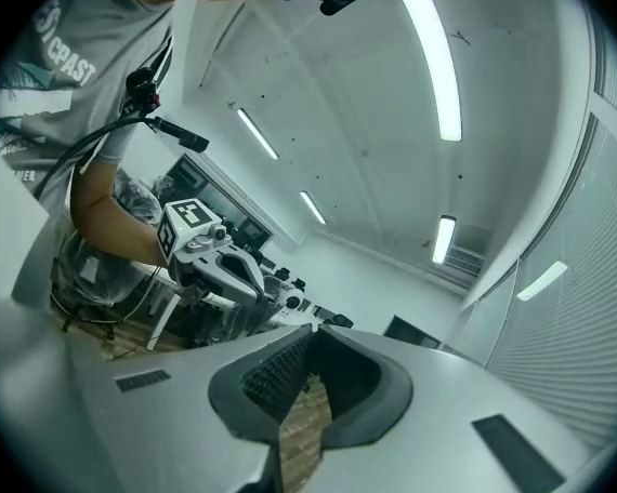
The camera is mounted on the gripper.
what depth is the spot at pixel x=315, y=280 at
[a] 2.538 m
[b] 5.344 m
b
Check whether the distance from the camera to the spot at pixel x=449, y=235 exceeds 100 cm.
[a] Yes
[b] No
a
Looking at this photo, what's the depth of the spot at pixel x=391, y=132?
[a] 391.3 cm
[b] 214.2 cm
b
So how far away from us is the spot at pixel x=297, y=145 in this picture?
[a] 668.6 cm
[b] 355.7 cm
b
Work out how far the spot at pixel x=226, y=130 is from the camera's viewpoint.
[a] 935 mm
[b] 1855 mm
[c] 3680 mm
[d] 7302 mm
c
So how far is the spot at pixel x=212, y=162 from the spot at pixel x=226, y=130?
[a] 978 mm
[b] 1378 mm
a
